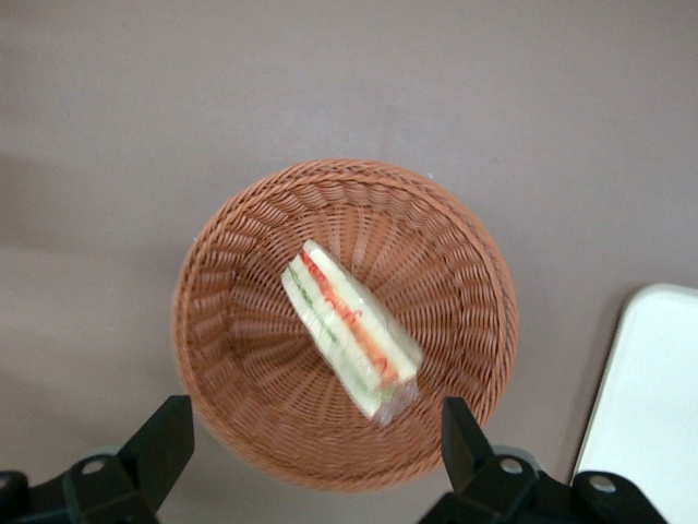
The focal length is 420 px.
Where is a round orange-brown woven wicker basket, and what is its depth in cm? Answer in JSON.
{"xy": [267, 395], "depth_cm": 41.6}
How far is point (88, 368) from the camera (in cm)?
42.0
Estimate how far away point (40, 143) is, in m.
0.387
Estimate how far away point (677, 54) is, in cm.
37.4
